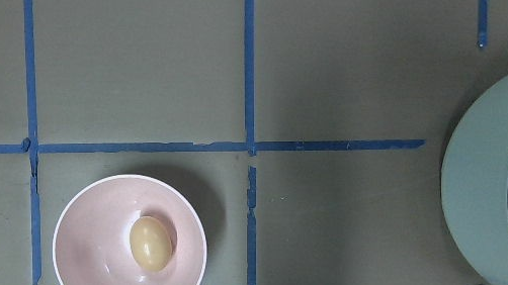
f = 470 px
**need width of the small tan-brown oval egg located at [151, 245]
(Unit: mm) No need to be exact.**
Best guess: 42 mm.

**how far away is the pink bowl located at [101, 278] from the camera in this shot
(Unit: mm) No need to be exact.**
The camera is 494 mm from the pink bowl located at [101, 278].

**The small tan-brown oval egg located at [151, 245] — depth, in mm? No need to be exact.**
The small tan-brown oval egg located at [151, 245] sits about 483 mm away.

